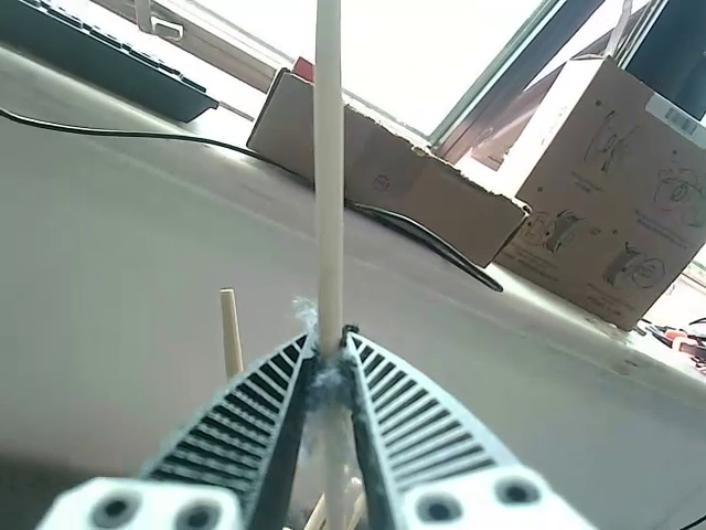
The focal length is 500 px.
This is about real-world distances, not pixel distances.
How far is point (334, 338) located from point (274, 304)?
0.742 feet

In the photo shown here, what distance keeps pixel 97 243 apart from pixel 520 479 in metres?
0.300

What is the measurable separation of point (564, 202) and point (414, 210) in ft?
0.581

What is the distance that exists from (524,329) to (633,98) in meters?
0.205

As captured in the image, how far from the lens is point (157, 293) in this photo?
332 millimetres

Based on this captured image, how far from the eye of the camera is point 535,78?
649 millimetres

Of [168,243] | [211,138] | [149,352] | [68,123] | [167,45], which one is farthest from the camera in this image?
[167,45]

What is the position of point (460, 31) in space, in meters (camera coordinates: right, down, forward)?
(0.138, -0.299, 0.641)

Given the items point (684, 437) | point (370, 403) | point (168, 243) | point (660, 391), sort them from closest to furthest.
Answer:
point (370, 403)
point (168, 243)
point (660, 391)
point (684, 437)

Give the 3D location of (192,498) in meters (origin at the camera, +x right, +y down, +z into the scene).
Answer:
(-0.024, 0.034, 0.073)

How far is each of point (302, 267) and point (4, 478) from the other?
0.836 feet

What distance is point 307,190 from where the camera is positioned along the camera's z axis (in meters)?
0.305

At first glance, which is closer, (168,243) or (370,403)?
(370,403)

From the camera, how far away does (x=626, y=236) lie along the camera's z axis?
44.6 centimetres

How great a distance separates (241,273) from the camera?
13.33 inches

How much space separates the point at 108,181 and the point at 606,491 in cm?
56.8

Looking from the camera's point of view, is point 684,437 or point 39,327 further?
point 684,437

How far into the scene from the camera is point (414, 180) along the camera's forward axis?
0.313 m

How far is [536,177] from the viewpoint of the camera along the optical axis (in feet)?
1.376

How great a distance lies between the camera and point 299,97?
0.929 feet

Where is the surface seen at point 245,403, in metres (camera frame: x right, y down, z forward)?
(-0.022, 0.028, 0.102)

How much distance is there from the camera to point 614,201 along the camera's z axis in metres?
0.432
